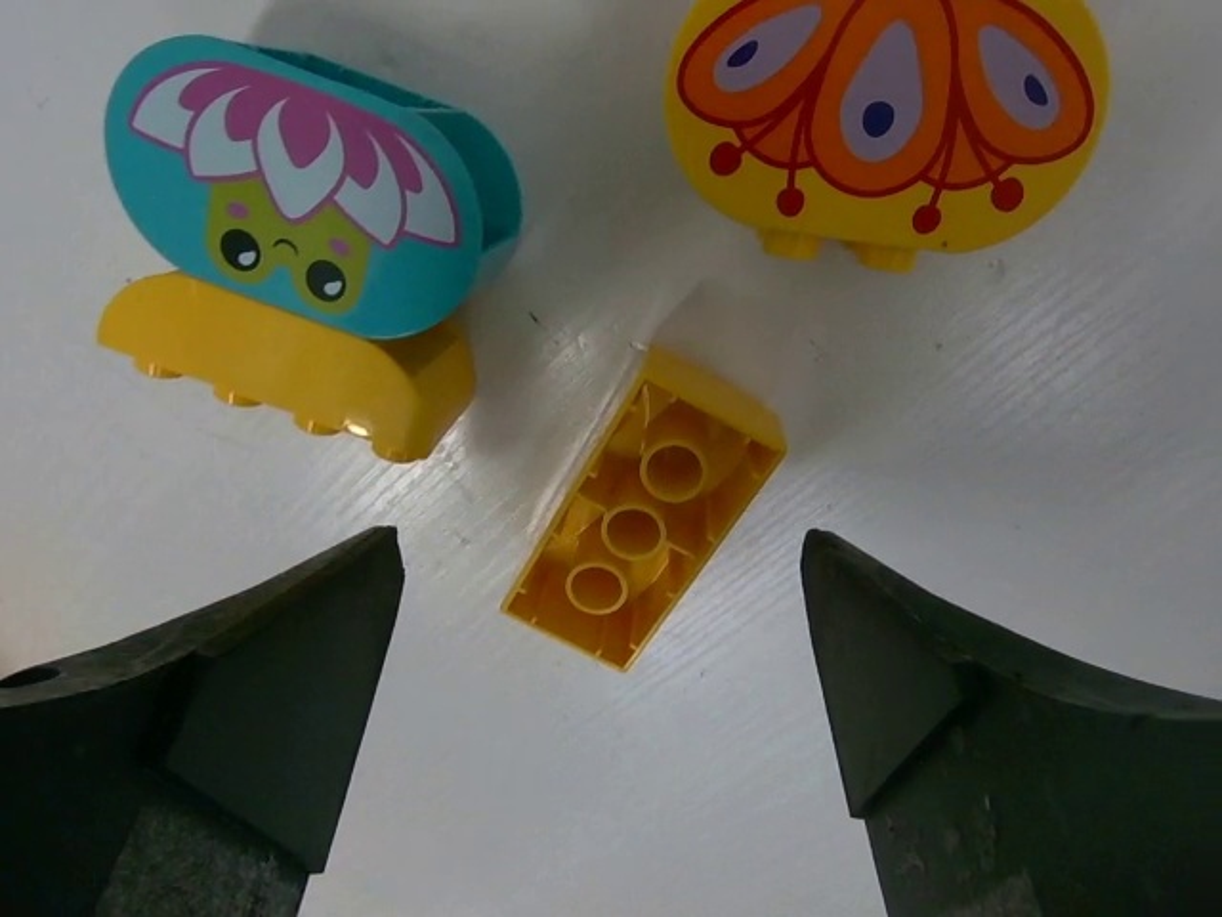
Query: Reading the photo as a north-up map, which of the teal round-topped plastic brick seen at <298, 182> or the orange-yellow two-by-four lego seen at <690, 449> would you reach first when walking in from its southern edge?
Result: the orange-yellow two-by-four lego
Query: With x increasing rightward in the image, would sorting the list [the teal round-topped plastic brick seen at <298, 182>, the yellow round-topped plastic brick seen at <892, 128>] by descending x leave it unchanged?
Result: no
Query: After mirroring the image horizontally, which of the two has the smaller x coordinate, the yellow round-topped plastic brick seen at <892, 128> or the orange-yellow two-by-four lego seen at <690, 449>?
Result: the yellow round-topped plastic brick
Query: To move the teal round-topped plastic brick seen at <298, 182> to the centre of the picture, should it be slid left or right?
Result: right
